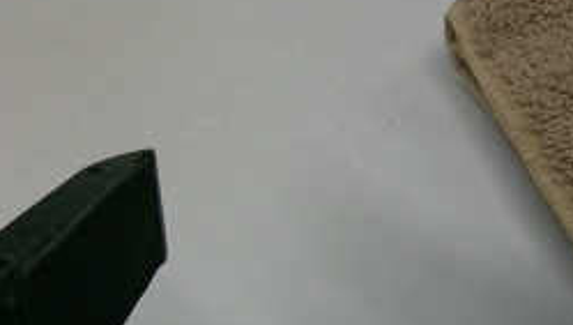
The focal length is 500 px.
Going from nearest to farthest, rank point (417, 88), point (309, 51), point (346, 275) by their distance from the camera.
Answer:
1. point (346, 275)
2. point (417, 88)
3. point (309, 51)

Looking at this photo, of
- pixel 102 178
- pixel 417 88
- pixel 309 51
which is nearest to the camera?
pixel 102 178

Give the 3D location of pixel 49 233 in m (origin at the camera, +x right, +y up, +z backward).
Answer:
(-0.030, -0.009, -0.068)

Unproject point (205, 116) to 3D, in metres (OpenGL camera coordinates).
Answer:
(-0.029, 0.017, -0.190)

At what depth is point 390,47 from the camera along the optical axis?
18.2 cm

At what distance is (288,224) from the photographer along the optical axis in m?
0.154

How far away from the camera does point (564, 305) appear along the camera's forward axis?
117mm

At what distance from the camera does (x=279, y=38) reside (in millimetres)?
202

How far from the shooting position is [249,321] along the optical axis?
141 mm

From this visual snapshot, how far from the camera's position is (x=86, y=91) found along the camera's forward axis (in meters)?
0.218

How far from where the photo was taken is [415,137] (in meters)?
0.157

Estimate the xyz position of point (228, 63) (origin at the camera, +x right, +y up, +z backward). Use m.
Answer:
(-0.022, 0.040, -0.203)

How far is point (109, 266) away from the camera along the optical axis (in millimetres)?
78

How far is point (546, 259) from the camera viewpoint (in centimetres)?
12.4

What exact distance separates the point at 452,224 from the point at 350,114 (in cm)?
5.3

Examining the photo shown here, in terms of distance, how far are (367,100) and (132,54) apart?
0.360ft

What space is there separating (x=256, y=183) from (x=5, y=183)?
9.9cm

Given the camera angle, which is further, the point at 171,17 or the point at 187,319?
the point at 171,17

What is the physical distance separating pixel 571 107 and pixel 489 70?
0.026m

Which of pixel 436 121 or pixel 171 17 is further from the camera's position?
pixel 171 17

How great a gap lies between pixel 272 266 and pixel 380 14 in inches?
4.25

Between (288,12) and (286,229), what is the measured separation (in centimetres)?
10.1

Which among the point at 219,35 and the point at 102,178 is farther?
the point at 219,35
